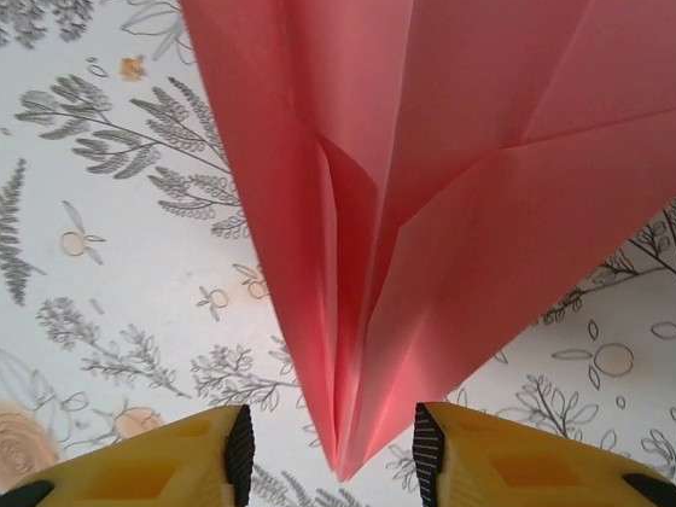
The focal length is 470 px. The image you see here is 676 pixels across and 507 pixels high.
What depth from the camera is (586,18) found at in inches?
3.54

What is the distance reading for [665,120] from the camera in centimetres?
8.7

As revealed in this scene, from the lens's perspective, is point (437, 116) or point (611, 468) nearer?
point (611, 468)

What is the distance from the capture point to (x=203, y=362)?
147 millimetres

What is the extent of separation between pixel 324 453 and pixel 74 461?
8.3cm

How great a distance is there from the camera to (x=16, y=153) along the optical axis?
0.146 m

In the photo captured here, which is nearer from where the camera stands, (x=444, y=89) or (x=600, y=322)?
(x=444, y=89)

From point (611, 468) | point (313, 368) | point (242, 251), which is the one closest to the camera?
point (611, 468)

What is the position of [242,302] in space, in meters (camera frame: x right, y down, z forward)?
(-0.029, 0.014, 0.140)

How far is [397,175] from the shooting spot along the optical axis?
0.310 feet

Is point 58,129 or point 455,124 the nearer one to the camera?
point 455,124

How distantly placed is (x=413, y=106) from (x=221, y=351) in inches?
3.71

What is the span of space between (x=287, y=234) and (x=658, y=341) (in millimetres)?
96

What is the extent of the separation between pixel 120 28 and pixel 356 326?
106mm

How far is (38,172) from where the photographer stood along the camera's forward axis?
5.72 inches

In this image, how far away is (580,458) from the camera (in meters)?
0.068

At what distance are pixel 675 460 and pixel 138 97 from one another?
6.89 inches

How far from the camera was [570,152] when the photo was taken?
0.292 ft

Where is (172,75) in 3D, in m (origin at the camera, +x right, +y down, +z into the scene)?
(-0.046, -0.050, 0.129)

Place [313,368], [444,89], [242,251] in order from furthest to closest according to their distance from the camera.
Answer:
[242,251]
[313,368]
[444,89]

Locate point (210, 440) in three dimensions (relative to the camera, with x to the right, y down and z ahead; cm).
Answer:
(-2.0, 3.0, 7.4)

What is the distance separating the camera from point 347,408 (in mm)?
114

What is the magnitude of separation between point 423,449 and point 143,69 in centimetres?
12.1
